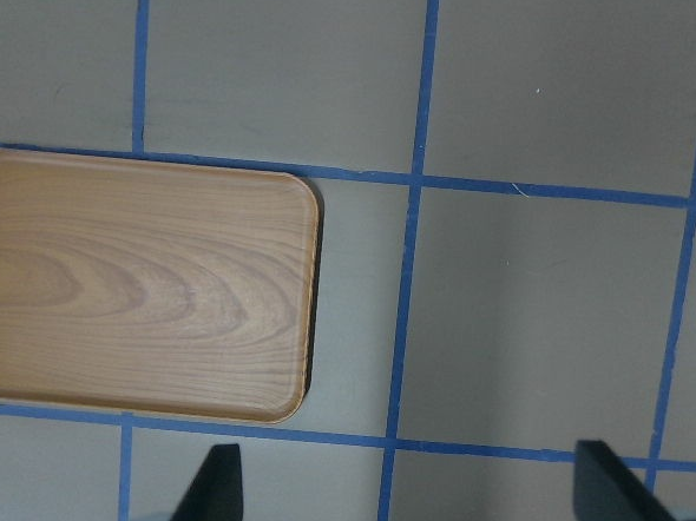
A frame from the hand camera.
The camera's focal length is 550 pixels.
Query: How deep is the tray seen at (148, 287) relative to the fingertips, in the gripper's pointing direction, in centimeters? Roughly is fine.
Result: 33 centimeters
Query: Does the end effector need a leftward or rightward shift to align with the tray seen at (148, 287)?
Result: Left
